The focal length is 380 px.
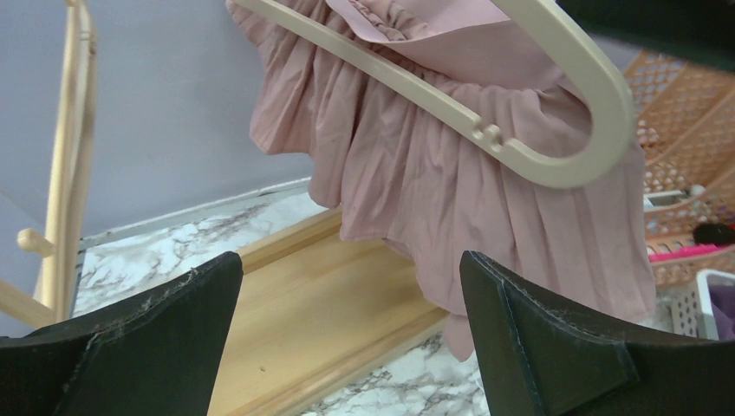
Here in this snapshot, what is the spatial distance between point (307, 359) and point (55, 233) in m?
0.377

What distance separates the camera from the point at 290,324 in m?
0.530

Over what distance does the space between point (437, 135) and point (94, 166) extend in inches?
21.88

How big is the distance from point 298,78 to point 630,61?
23.99 inches

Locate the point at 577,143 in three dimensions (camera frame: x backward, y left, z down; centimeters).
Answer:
(-20.8, -11.5, -3.8)

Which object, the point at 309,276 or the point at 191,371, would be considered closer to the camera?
the point at 191,371

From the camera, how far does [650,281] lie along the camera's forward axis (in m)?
0.248

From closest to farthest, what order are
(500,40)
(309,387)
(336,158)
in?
1. (500,40)
2. (336,158)
3. (309,387)

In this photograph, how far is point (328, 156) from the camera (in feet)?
1.242

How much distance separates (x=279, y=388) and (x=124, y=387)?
448 millimetres

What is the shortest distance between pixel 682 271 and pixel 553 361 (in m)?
0.573

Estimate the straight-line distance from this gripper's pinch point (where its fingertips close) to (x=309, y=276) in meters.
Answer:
0.443

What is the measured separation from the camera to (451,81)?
0.261m

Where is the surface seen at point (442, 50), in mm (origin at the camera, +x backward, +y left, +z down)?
(-238, -46, -103)

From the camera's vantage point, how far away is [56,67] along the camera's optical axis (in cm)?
45.7

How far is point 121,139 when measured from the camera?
1.809 feet

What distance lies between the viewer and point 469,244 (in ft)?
0.969

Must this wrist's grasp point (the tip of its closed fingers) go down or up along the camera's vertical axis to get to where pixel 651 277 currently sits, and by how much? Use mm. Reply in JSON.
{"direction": "down", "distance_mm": 25}

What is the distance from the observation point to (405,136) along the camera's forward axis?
31.3cm

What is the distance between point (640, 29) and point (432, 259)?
232mm

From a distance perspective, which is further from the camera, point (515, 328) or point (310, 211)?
point (310, 211)

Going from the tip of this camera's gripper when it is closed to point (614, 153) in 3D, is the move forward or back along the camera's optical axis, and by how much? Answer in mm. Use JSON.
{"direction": "forward", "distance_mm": 32}

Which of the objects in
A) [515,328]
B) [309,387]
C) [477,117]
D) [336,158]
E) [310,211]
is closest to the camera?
[515,328]

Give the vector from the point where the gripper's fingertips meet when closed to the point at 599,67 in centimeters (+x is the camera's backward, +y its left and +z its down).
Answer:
(-1.4, -10.8, -8.3)

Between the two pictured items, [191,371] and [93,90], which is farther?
[93,90]

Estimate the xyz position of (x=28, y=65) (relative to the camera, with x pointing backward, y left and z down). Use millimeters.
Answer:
(-447, 413, -177)

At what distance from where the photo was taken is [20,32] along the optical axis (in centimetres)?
42.1
